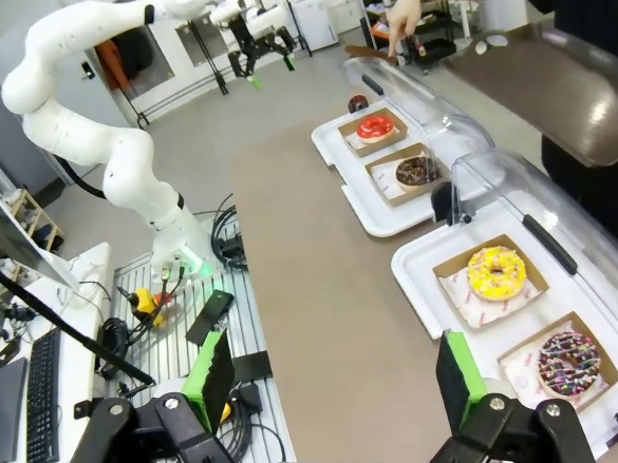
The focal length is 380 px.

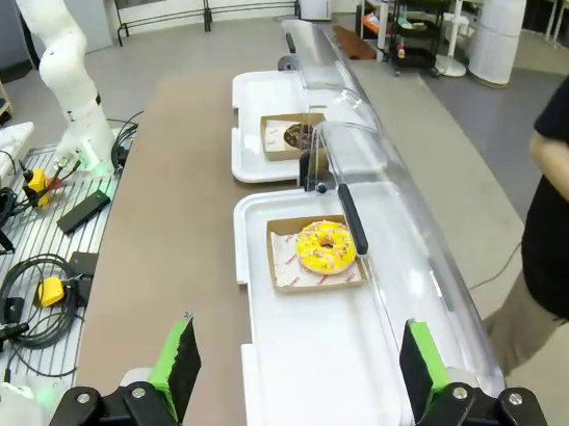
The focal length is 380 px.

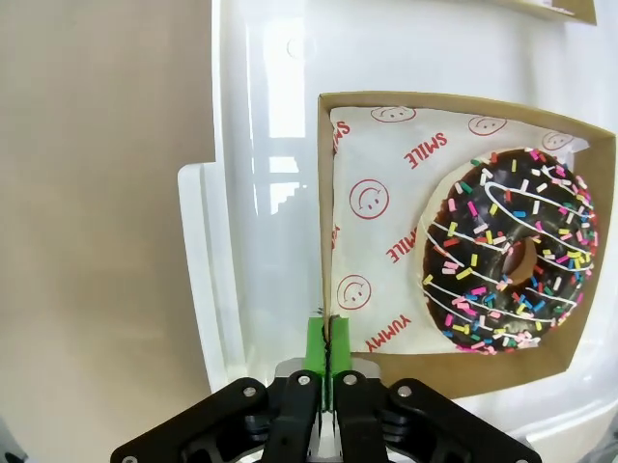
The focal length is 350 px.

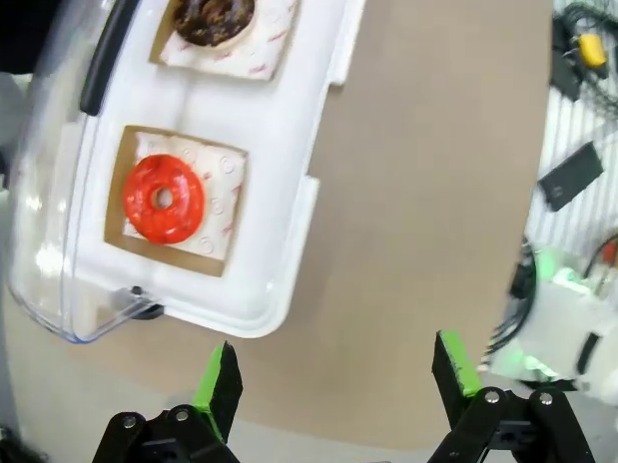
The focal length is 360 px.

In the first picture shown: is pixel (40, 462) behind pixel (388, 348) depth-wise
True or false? True
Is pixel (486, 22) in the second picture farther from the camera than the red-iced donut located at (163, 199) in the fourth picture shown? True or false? True
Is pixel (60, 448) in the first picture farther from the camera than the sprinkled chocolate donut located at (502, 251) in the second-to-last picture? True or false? True
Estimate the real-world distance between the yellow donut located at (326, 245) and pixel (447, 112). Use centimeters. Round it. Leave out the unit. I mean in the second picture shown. 234
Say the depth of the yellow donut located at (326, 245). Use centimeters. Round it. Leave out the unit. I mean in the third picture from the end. 59
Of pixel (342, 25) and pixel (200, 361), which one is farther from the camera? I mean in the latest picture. pixel (200, 361)
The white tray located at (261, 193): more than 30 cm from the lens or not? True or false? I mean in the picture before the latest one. False
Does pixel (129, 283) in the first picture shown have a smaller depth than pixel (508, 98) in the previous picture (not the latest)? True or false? False
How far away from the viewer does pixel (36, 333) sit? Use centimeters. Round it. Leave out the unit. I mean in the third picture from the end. 64
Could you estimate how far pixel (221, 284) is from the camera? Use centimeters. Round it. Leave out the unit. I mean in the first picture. 97
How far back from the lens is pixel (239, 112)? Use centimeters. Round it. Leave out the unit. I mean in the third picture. 14
